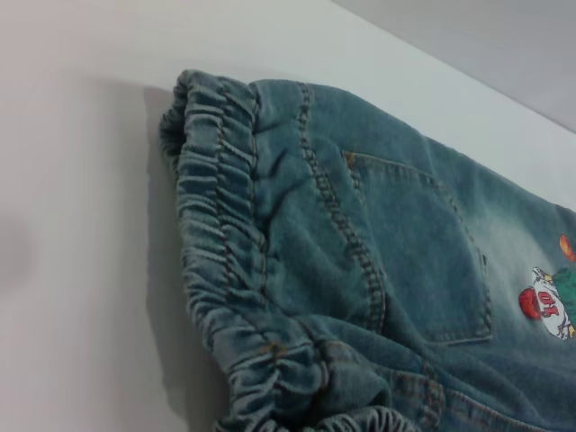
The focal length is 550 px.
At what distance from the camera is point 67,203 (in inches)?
8.56

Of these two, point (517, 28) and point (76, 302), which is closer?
point (76, 302)

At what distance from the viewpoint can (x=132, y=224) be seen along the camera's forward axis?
23.3cm

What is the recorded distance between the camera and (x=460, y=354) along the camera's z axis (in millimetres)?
324

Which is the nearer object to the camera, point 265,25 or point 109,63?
point 109,63

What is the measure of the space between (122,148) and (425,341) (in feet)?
0.64

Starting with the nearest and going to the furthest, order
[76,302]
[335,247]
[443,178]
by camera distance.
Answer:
[76,302] → [335,247] → [443,178]

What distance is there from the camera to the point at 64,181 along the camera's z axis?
22.0 centimetres

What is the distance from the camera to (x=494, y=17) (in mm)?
467

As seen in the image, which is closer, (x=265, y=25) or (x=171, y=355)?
(x=171, y=355)

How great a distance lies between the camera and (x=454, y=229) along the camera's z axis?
15.39 inches

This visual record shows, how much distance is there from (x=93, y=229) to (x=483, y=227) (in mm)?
315

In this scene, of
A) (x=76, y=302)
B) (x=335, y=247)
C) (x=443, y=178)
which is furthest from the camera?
(x=443, y=178)

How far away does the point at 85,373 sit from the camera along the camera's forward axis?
0.641 feet

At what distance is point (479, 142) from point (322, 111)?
23.4 cm

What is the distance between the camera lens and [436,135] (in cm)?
45.1

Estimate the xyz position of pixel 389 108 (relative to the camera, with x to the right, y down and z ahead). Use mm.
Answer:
(80, -84, 417)

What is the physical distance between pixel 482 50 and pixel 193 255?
0.40 m

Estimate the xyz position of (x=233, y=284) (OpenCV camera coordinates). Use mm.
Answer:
(-21, 28, 230)

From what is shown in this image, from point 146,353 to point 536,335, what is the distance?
0.32 metres

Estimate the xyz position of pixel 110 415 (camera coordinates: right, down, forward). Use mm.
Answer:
(-61, 69, 195)

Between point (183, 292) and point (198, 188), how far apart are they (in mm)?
46

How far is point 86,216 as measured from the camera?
8.69 inches
